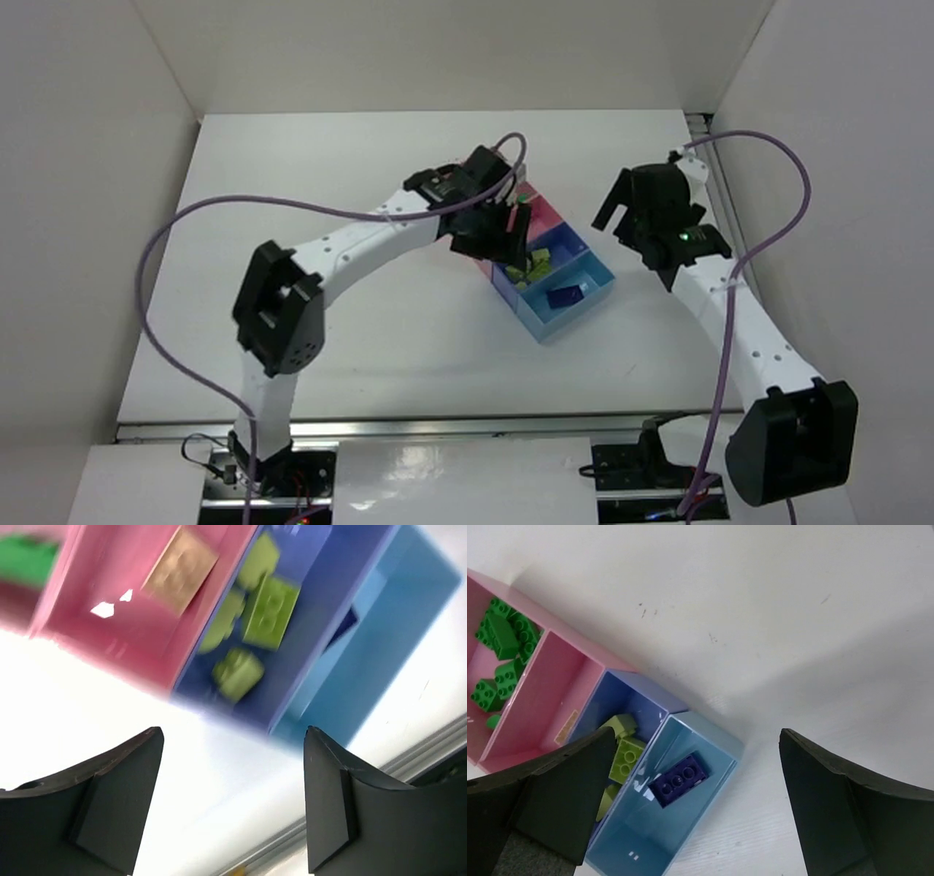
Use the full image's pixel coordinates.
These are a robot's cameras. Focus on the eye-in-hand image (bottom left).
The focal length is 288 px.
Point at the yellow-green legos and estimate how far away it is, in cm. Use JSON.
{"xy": [272, 609], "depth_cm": 21.8}
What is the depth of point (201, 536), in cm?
20.7
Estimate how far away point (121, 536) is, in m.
0.194
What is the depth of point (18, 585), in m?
0.170
